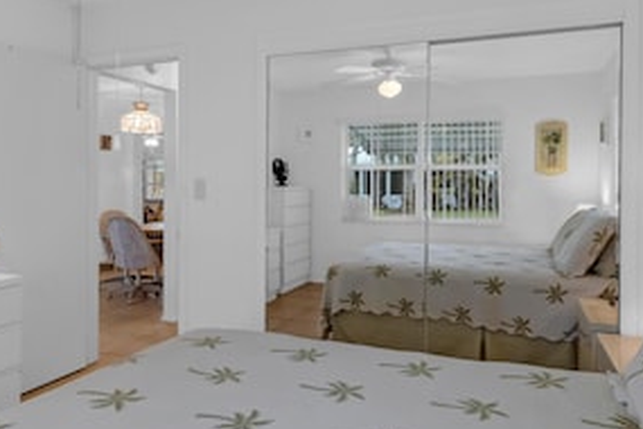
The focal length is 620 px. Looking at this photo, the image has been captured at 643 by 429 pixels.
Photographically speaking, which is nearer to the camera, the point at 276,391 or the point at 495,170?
the point at 276,391

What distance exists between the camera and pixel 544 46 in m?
3.07

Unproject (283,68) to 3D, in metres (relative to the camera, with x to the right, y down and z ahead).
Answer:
(-0.24, -0.87, 3.58)

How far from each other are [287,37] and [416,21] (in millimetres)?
746

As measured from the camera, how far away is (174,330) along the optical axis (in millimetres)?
4970

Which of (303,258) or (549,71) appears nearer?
(549,71)

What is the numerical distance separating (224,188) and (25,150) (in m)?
1.21

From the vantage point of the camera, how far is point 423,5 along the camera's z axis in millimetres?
3216

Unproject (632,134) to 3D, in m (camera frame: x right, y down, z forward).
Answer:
(1.41, -0.38, 2.85)

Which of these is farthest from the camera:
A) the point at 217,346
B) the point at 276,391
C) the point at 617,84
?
the point at 617,84

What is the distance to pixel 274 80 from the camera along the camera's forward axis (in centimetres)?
359

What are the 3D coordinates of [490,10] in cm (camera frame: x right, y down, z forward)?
(85, -104, 307)

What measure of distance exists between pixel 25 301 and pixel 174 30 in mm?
1846

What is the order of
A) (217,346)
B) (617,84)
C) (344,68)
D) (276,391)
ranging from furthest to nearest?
(344,68) > (617,84) > (217,346) > (276,391)

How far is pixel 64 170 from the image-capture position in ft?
12.6

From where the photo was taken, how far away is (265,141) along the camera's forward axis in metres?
3.57

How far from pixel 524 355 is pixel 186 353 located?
195 cm

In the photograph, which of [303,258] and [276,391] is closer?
[276,391]

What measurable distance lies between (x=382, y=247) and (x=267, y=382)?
6.30ft

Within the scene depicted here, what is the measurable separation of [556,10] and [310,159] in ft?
5.13

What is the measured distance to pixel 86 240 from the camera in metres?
4.02

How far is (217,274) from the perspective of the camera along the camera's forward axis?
147 inches

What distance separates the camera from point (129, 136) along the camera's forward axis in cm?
762
